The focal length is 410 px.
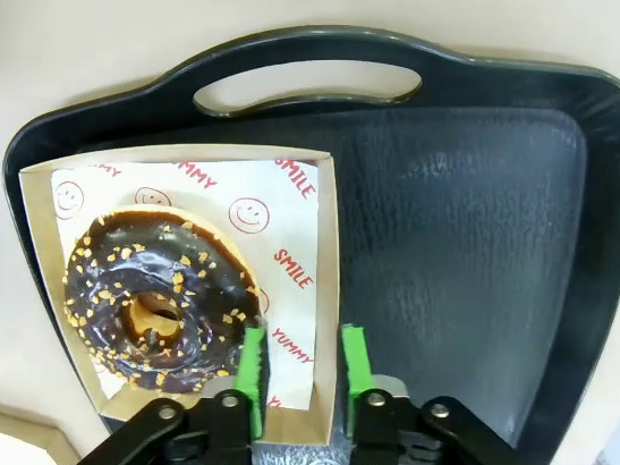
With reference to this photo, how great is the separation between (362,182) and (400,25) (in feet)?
0.22

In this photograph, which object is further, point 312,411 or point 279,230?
point 312,411

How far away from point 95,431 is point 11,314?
116mm

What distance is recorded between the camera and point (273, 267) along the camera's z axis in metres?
0.17

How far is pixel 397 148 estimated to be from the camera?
0.16 metres

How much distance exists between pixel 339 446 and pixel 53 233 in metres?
0.21

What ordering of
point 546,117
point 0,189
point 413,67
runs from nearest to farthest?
point 413,67 → point 546,117 → point 0,189

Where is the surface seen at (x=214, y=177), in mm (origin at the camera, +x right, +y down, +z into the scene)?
(-36, -21, 151)

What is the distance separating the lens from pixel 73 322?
16.4 centimetres

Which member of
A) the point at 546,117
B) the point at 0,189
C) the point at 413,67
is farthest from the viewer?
the point at 0,189

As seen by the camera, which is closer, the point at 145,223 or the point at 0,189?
the point at 145,223

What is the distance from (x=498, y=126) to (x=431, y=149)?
31 millimetres

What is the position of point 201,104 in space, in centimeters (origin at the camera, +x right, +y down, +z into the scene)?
(-4.3, -5.2, 15.7)

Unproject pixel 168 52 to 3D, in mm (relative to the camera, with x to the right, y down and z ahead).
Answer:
(-59, -76, 155)

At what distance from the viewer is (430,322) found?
19.5 centimetres

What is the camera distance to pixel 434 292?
18.8 centimetres

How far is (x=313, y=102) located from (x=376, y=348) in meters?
0.12

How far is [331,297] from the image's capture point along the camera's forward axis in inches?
6.57

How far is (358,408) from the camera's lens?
102 mm

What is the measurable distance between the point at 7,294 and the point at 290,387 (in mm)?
195

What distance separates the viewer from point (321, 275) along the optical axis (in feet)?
0.54

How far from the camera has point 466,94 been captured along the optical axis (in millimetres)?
146
